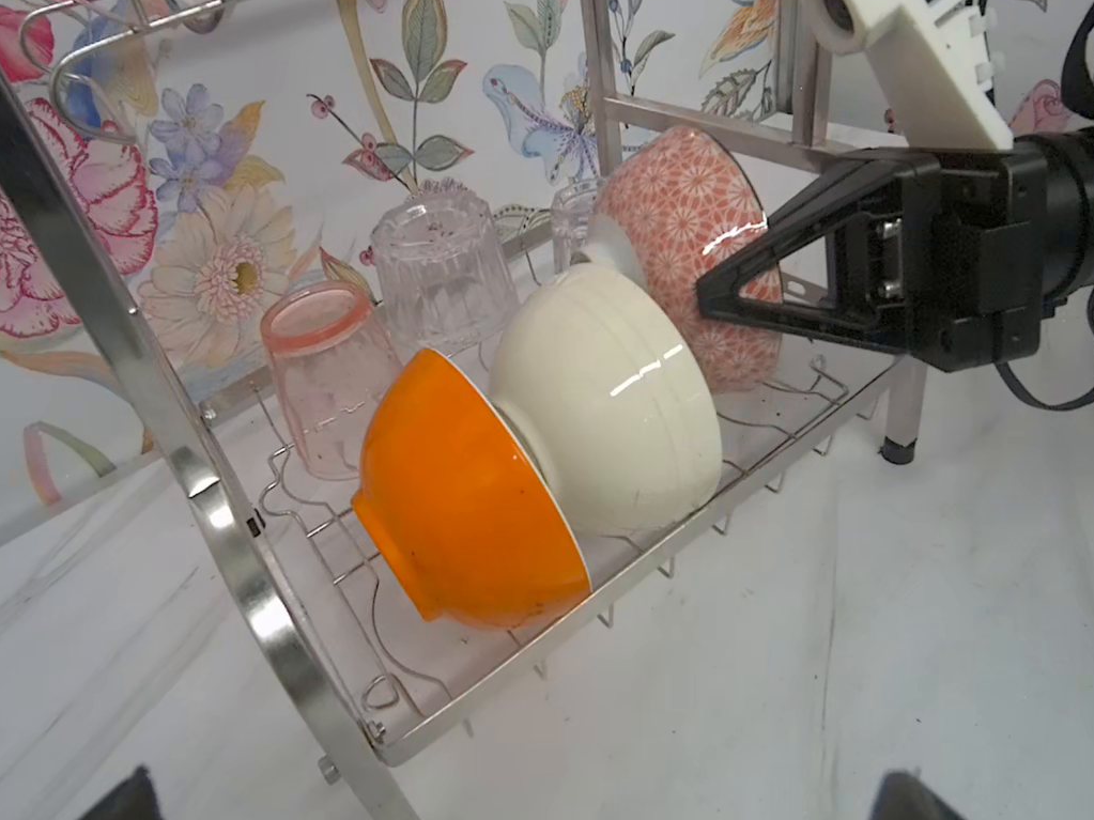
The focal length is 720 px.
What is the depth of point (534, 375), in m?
0.291
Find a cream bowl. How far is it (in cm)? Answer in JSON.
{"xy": [601, 406], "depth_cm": 27.8}
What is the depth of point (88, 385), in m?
0.527
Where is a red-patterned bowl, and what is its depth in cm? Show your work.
Position in the image: (668, 230)
Edges: (651, 296), (764, 223)
Span in pixels = sqrt((764 - 651)^2 + (296 - 223)^2) = 135 px
Physical span: about 5.0 cm
Depth = focal length * physical span / span in pixels = 720 * 5.0 / 135 = 26.7 cm
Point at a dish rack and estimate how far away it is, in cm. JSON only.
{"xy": [2, 152], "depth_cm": 17.5}
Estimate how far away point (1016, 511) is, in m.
0.357
